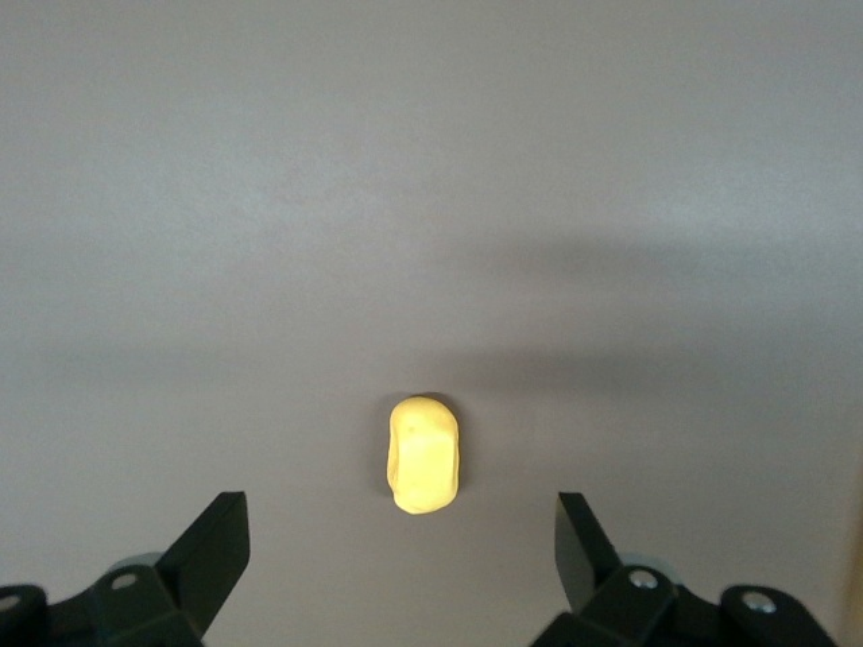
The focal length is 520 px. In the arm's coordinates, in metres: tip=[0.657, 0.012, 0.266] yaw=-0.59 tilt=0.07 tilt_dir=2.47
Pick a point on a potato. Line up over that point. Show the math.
Potato: at (424, 454)
Spot straight below the gripper: (444, 380)
Gap right in the picture ~ -0.013 m
Gap up in the picture ~ -0.047 m
Picture right, in the arm's axes = (cos(yaw), sin(yaw)) = (cos(-0.59), sin(-0.59)) = (0.831, -0.556)
Picture up, in the arm's axes = (-sin(yaw), cos(yaw)) = (0.556, 0.831)
Move = gap right * picture right + gap up * picture up = -0.013 * (0.831, -0.556) + (-0.047) * (0.556, 0.831) = (-0.037, -0.032) m
Target = tip + move = (0.657, 0.012) + (-0.037, -0.032) = (0.620, -0.020) m
Length of the move = sqrt((-0.037)**2 + (-0.032)**2) = 0.049 m
Already lined up (within 0.02 m)? 0.049 >= 0.02, so no
